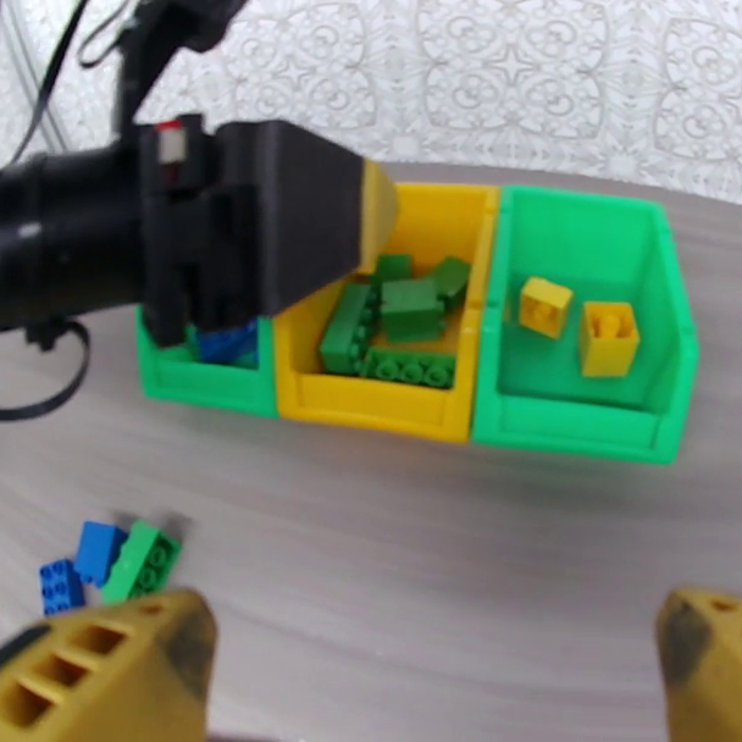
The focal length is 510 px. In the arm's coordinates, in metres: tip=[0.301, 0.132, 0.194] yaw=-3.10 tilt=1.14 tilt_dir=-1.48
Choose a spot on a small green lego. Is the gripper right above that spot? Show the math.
Small green lego: pixel (142, 568)
Going straight down, the gripper lands at: (482, 679)
Gap right in the image ≈ -0.200 m
Gap up in the image ≈ 0.045 m
Image right, in the arm's axes = (cos(yaw), sin(yaw)) = (cos(-3.10), sin(-3.10)) = (-0.999, -0.042)
Image up, in the arm's axes = (-sin(yaw), cos(yaw)) = (0.042, -0.999)
Move = gap right × image right + gap up × image up = -0.200 × (-0.999, -0.042) + 0.045 × (0.042, -0.999) = (0.202, -0.037) m
Goal = tip + move = (0.301, 0.132) + (0.202, -0.037) = (0.503, 0.095) m
Length of the move = √(0.202² + (-0.037)²) = 0.205 m
Lined up (within 0.02 m)? 0.205 ≥ 0.02, so no
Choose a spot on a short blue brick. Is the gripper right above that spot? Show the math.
Short blue brick: pixel (101, 540)
Going straight down, the gripper lands at: (482, 679)
Gap right in the image ≈ -0.240 m
Gap up in the image ≈ 0.059 m
Image right, in the arm's axes = (cos(yaw), sin(yaw)) = (cos(-3.10), sin(-3.10)) = (-0.999, -0.042)
Image up, in the arm's axes = (-sin(yaw), cos(yaw)) = (0.042, -0.999)
Move = gap right × image right + gap up × image up = -0.240 × (-0.999, -0.042) + 0.059 × (0.042, -0.999) = (0.242, -0.049) m
Goal = tip + move = (0.301, 0.132) + (0.242, -0.049) = (0.543, 0.083) m
Length of the move = √(0.242² + (-0.049)²) = 0.247 m
Lined up (within 0.02 m)? 0.247 ≥ 0.02, so no
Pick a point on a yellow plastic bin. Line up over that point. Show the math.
Yellow plastic bin: pixel (443, 220)
Going straight down, the gripper lands at: (482, 679)
Gap right in the image ≈ -0.012 m
Gap up in the image ≈ 0.304 m
Image right, in the arm's axes = (cos(yaw), sin(yaw)) = (cos(-3.10), sin(-3.10)) = (-0.999, -0.042)
Image up, in the arm's axes = (-sin(yaw), cos(yaw)) = (0.042, -0.999)
Move = gap right × image right + gap up × image up = -0.012 × (-0.999, -0.042) + 0.304 × (0.042, -0.999) = (0.025, -0.303) m
Goal = tip + move = (0.301, 0.132) + (0.025, -0.303) = (0.326, -0.171) m
Length of the move = √(0.025² + (-0.303)²) = 0.304 m
Already lined up (within 0.02 m)? 0.304 ≥ 0.02, so no
